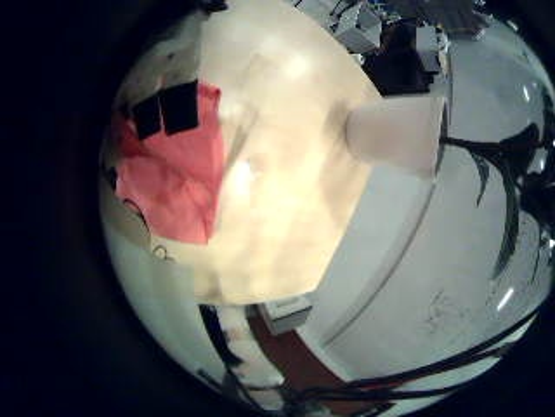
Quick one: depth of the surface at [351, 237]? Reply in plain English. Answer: Around 89.9 centimeters.
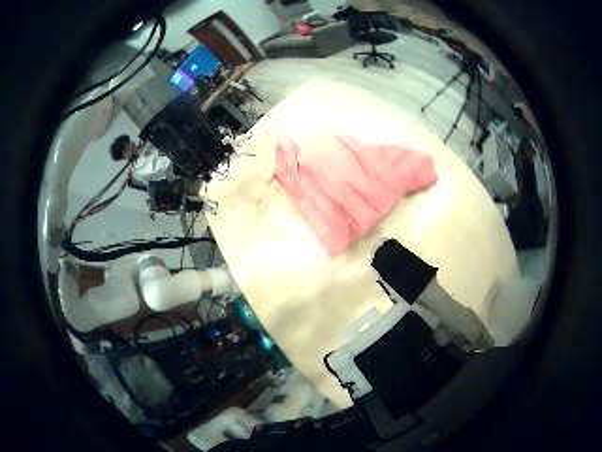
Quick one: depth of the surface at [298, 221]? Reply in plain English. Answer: Around 38.1 centimeters.
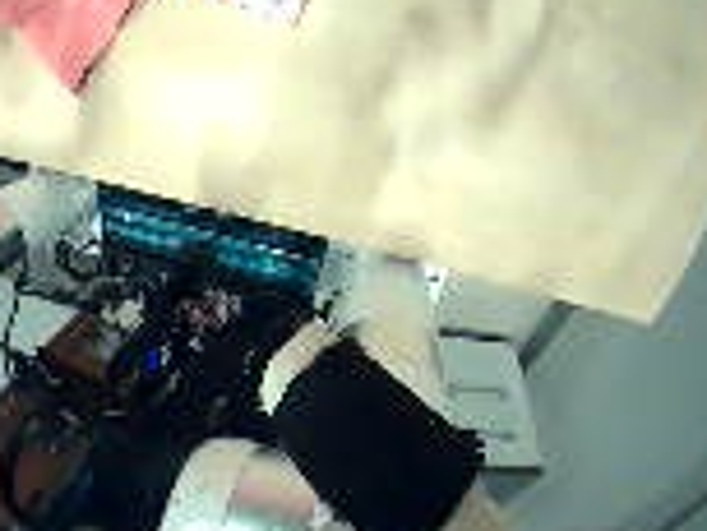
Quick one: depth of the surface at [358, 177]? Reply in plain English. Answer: Around 30.8 centimeters.
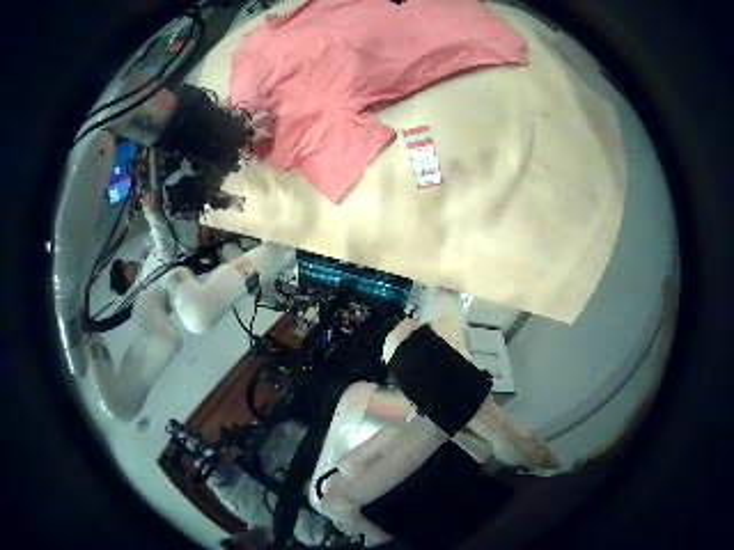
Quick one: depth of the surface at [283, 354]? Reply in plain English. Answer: Around 25.4 centimeters.
